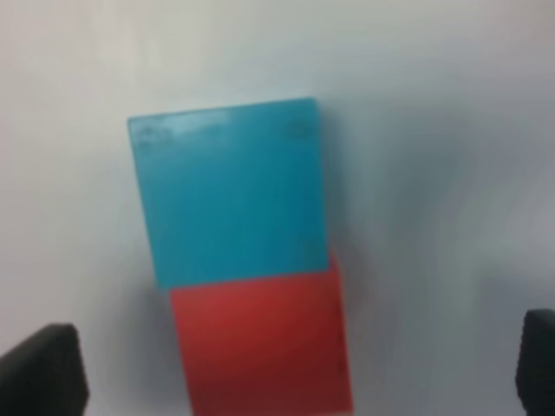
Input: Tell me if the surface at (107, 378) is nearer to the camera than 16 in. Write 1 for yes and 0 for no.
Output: 1
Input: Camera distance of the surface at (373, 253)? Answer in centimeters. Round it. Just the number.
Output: 15
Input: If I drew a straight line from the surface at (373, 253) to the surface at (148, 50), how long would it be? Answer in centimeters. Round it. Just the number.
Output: 8
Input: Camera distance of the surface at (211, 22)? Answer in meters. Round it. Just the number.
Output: 0.14
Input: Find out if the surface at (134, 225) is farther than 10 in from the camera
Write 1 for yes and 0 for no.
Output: 0
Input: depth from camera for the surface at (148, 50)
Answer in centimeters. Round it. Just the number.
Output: 14
